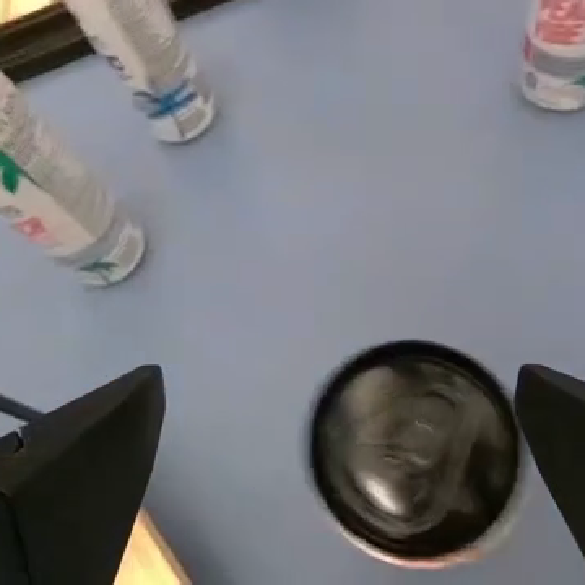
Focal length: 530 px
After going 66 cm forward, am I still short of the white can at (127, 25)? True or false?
False.
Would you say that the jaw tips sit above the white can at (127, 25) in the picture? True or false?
False.
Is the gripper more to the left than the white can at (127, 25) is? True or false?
False.
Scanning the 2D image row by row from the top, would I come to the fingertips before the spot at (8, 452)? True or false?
True.
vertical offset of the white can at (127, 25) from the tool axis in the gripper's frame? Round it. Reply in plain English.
I'd say 10 cm up.
